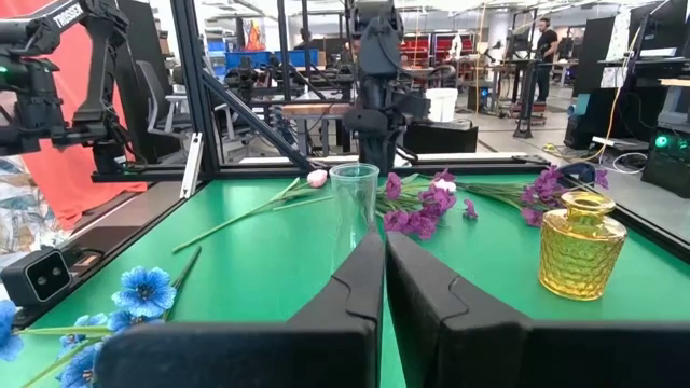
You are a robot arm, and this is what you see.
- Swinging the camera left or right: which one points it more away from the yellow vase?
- Left
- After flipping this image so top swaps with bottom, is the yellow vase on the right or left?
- Right
